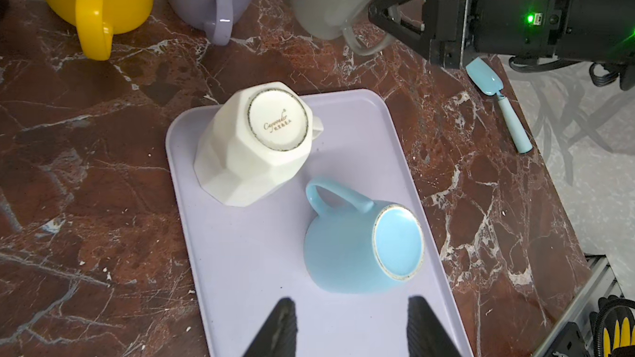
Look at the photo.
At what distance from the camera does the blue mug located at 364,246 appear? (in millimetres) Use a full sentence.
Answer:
The distance between the lens and the blue mug located at 364,246 is 256 millimetres.
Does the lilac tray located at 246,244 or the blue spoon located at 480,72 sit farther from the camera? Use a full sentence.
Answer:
Of the lilac tray located at 246,244 and the blue spoon located at 480,72, the more remote from the camera is the blue spoon.
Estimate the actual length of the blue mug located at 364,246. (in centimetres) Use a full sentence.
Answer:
The longest visible dimension of the blue mug located at 364,246 is 11.6 centimetres.
